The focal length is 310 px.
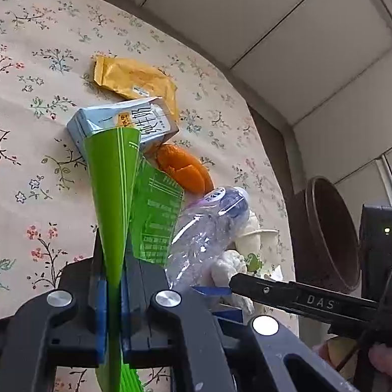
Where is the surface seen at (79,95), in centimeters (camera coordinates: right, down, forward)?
(-12.8, -11.3, 31.5)

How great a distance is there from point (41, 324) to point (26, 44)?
0.347 m

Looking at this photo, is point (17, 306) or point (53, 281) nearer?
point (17, 306)

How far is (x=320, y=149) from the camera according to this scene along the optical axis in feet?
3.777

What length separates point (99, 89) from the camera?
1.123 ft

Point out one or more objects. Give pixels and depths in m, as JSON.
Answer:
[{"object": "green snack wrapper", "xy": [114, 192], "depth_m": 0.097}]

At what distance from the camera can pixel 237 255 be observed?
1.121 ft

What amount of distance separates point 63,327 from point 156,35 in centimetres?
53.4

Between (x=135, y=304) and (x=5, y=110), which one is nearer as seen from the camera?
(x=135, y=304)

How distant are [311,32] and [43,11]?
37.88 inches

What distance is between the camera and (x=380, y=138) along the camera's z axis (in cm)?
93.3

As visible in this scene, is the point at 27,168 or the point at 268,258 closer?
the point at 27,168

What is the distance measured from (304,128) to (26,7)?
1.183 metres

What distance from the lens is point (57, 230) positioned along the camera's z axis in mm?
237

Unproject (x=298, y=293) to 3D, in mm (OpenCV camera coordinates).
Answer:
(78, 71, 213)

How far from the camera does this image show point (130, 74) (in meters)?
0.373

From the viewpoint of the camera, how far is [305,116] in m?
1.280

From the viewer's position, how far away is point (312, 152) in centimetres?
118.1
